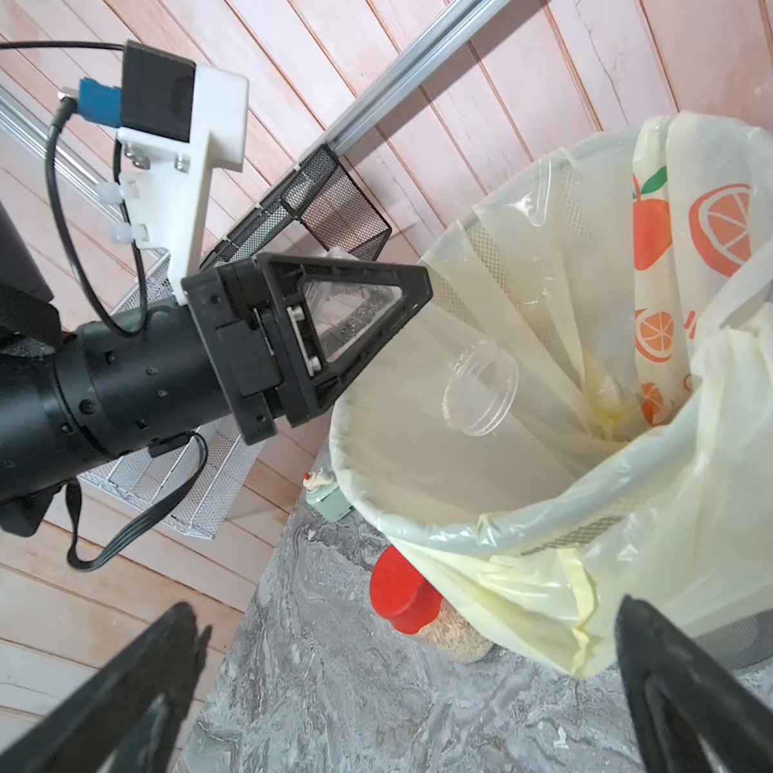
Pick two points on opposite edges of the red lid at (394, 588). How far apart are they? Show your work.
Actual size ≈ 6.8 cm
Edges: (374, 568), (428, 623)
Size in pixels = √((428 − 374)² + (623 − 568)²) = 77 px
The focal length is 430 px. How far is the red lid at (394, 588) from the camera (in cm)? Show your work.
Distance = focal length × actual size / size in pixels = 430 × 6.8 / 77 = 38.0 cm
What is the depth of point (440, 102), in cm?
49.6
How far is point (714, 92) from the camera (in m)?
0.41
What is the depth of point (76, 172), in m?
0.71
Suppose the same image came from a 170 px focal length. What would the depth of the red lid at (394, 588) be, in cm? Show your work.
Distance = focal length × actual size / size in pixels = 170 × 6.8 / 77 = 15.0 cm
